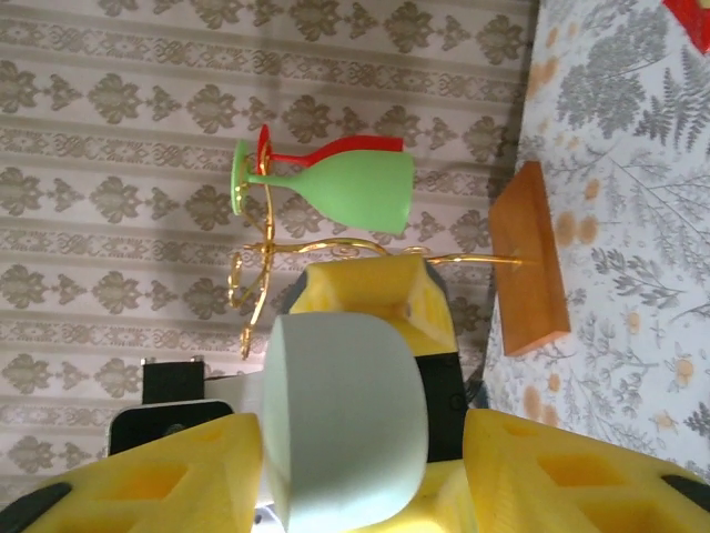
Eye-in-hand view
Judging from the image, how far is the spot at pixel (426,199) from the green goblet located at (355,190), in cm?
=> About 28.2 cm.
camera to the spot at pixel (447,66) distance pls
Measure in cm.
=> 63.5 cm.
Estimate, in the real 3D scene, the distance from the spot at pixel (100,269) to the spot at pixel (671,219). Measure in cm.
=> The distance is about 70.9 cm.
